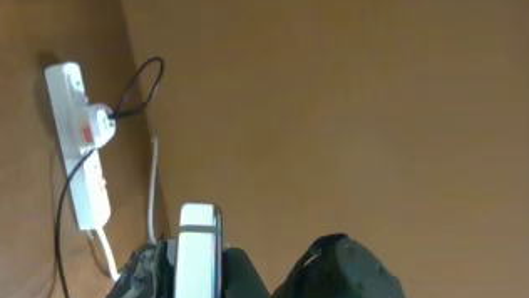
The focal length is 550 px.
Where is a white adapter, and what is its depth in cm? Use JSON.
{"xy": [84, 121], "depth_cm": 63.8}
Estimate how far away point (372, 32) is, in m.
0.966
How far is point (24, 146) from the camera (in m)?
0.570
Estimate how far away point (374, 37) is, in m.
0.966
